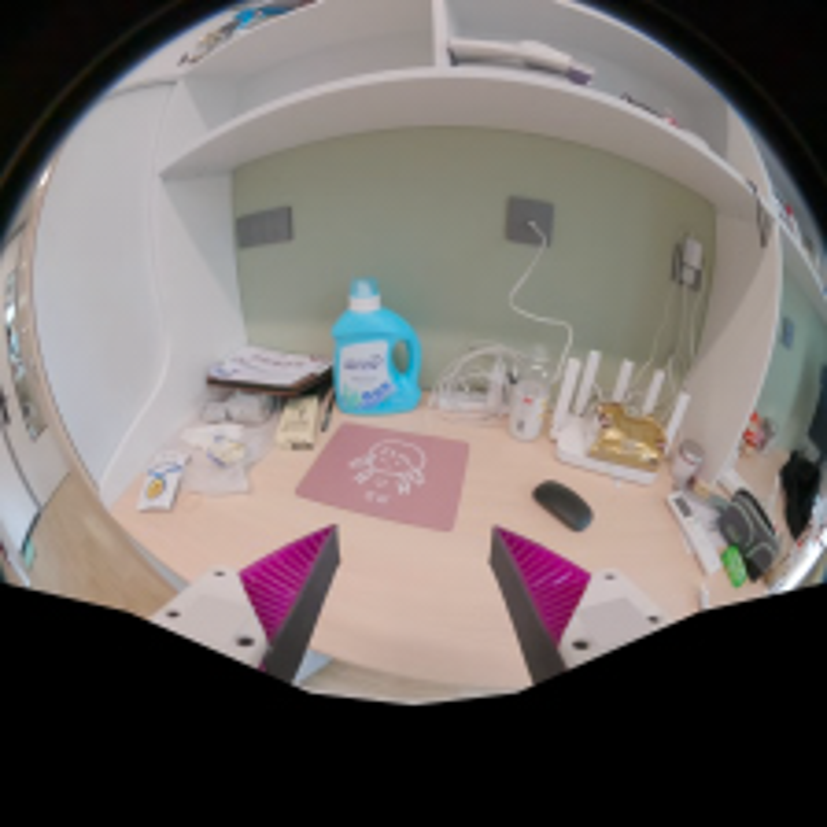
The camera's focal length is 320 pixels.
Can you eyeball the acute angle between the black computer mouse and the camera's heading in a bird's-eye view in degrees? 31
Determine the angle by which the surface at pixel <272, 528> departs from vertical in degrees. 90
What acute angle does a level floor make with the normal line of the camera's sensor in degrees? 34
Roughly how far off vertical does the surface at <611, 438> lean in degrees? 37
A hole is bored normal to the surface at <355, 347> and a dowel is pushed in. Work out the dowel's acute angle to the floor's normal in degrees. 85
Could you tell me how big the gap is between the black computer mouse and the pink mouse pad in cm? 11.5
